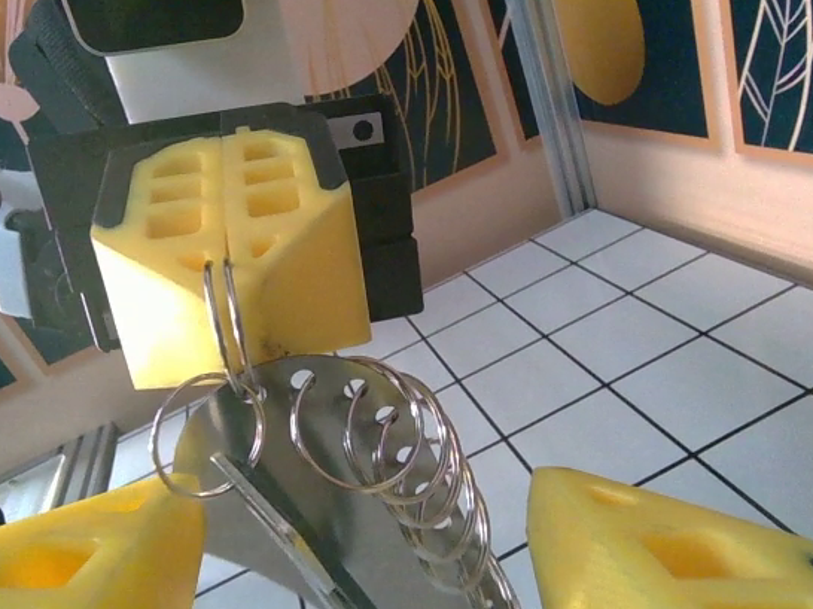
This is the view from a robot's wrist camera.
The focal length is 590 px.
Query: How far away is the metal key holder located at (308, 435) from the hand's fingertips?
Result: The metal key holder located at (308, 435) is 14 millimeters away.
